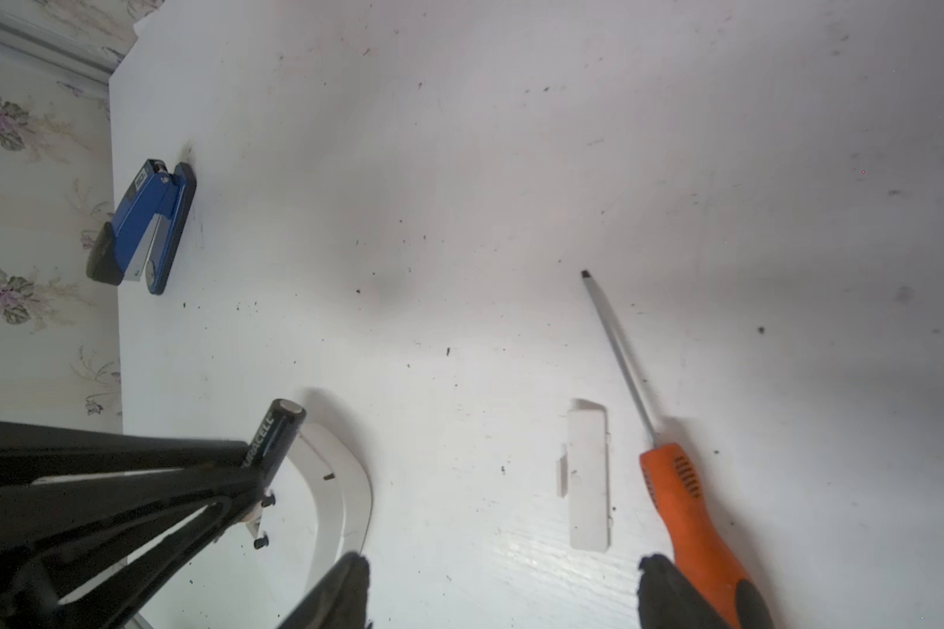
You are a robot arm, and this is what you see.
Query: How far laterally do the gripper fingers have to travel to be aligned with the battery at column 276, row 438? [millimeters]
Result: 92 to the left
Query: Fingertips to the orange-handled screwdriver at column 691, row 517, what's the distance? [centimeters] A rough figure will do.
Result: 8
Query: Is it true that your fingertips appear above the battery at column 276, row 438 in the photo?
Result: no
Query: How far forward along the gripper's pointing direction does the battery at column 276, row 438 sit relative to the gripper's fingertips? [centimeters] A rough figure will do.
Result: 7
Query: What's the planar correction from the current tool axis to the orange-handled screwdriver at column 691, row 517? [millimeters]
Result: 67 to the right / 22 down
